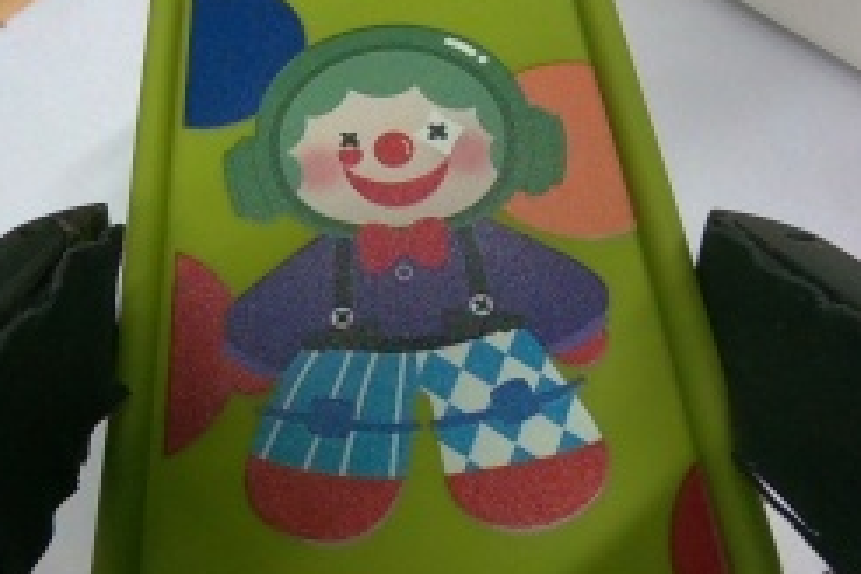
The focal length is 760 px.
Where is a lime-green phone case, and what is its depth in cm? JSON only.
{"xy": [418, 446], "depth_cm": 8.4}
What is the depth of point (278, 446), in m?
0.084
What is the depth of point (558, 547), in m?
0.079
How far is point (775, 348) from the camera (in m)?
0.077
